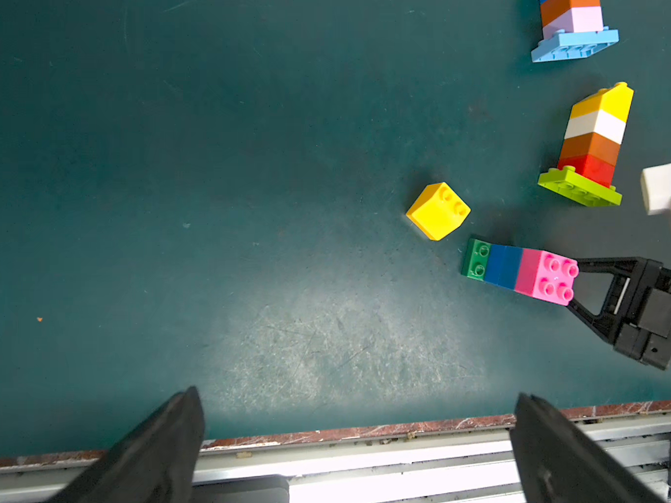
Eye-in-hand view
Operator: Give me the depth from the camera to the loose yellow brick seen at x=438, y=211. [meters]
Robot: It's 0.248 meters away.
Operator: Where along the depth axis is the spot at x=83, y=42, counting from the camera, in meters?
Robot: The depth is 0.225 meters.
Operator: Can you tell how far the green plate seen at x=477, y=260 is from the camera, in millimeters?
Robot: That's 272 millimeters.
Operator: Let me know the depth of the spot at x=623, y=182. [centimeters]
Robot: Roughly 30.3 centimeters.
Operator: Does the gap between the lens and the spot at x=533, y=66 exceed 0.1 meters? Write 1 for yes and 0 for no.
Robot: 1
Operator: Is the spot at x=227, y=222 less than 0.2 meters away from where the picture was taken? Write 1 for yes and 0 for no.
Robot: 0
